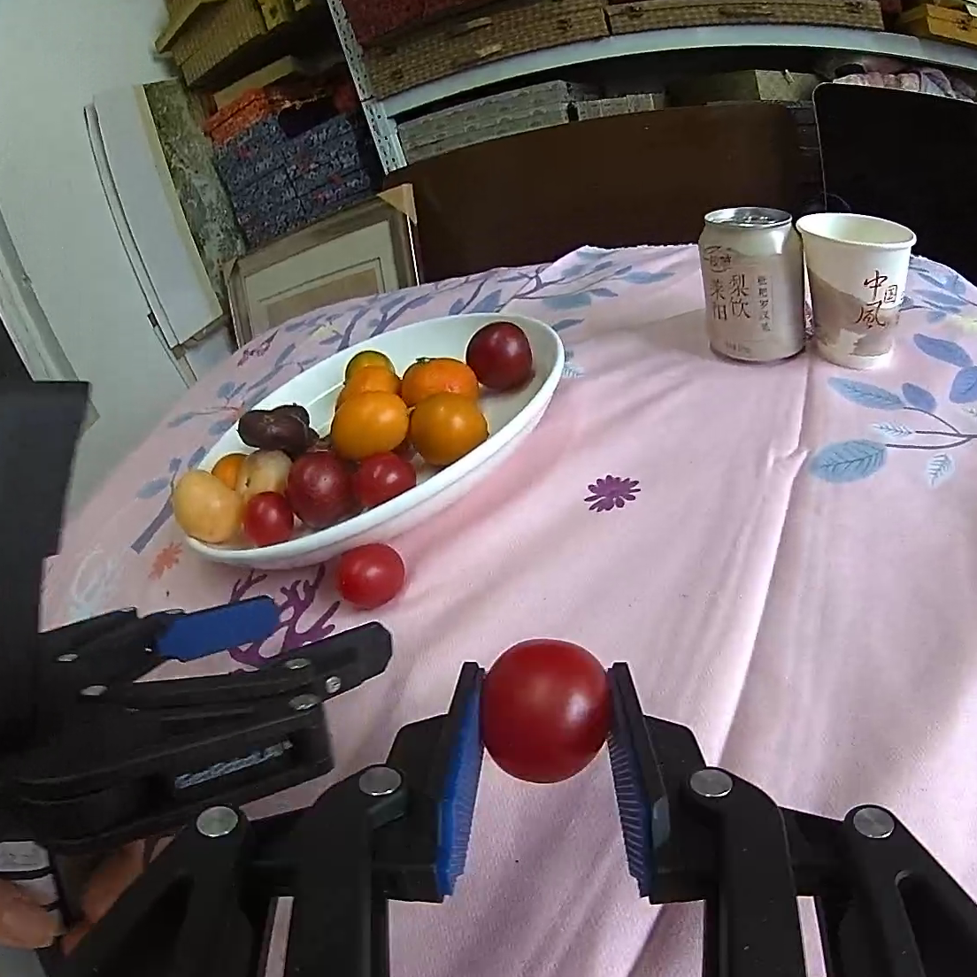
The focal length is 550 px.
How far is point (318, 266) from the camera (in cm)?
113.5
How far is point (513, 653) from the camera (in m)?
0.114
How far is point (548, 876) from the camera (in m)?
0.138
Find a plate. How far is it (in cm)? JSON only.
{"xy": [491, 452], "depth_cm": 23.1}
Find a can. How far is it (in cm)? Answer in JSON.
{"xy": [752, 248], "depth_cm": 25.6}
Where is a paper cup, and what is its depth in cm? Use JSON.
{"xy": [855, 256], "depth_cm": 22.4}
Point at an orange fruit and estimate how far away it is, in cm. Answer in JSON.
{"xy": [447, 424], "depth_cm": 25.6}
